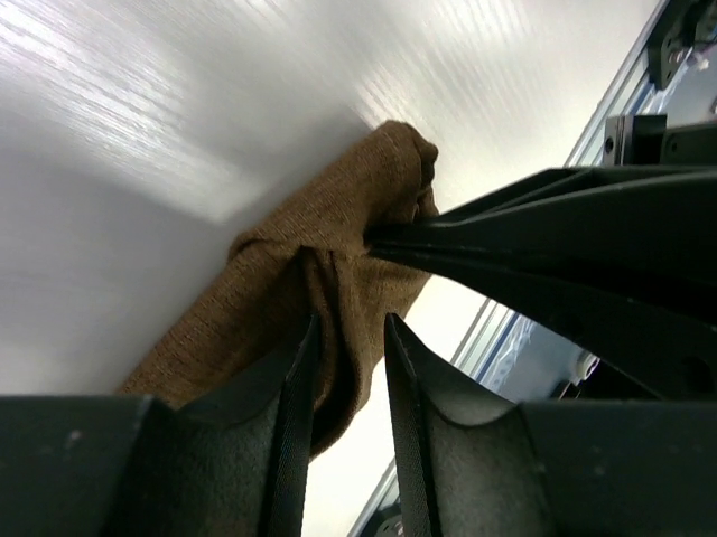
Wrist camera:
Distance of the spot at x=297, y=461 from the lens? 9.1cm.
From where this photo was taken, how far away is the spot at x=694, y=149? 11.1cm.
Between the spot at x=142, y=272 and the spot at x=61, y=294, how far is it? 2.1cm.
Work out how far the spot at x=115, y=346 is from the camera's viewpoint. 13.0cm.
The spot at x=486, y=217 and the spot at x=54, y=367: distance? 13.1cm.
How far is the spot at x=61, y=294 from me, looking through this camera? 11.3cm.
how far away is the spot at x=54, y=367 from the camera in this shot 12.0cm.
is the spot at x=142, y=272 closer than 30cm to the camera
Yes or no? Yes.
